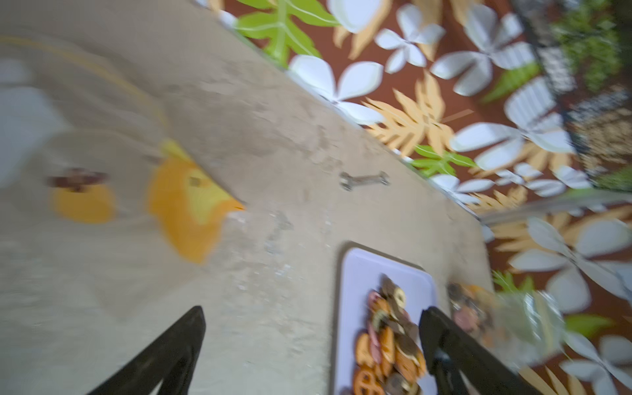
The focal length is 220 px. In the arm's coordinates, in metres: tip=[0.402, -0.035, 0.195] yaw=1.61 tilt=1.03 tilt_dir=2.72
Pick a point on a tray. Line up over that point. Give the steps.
Tray: at (365, 266)
Spot straight below the gripper: (209, 307)
Gap right in the picture: about 0.241 m
Gap up in the picture: about 0.054 m
Picture right, in the arm's axes = (cos(yaw), sin(yaw)) = (cos(1.61), sin(1.61)) = (-0.039, 0.999)
Picture up, in the arm's axes = (-sin(yaw), cos(yaw)) = (-0.999, -0.039)
Move = gap right * picture right + gap up * picture up = 0.241 * (-0.039, 0.999) + 0.054 * (-0.999, -0.039) = (-0.063, 0.239) m
Goal = tip + move = (0.402, -0.035) + (-0.063, 0.239) = (0.339, 0.204) m
Distance to move = sqrt((-0.063)^2 + 0.239^2) = 0.247 m
Lined up before moving (within 0.02 m)? 0.247 >= 0.02, so no
